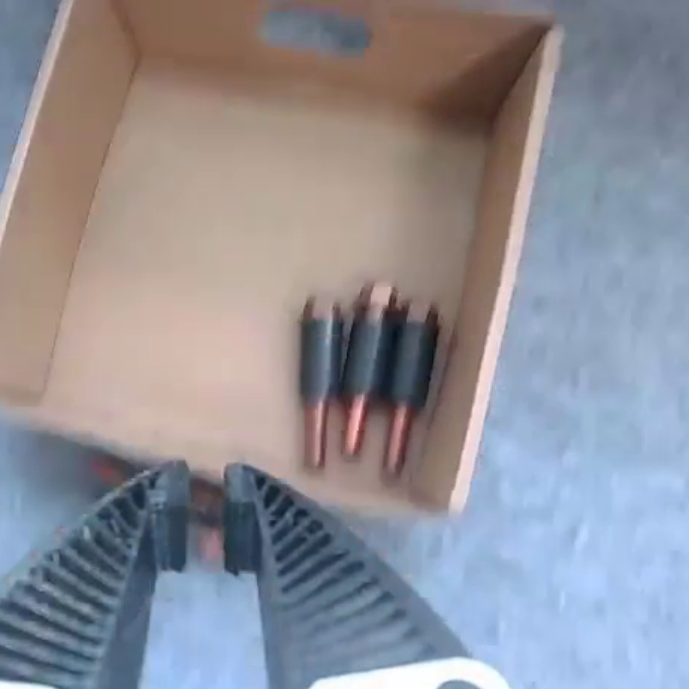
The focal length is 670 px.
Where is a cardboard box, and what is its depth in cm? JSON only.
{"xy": [211, 175], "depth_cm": 30.9}
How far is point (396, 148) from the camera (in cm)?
29.7
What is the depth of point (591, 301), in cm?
28.1
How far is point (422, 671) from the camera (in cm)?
7.8
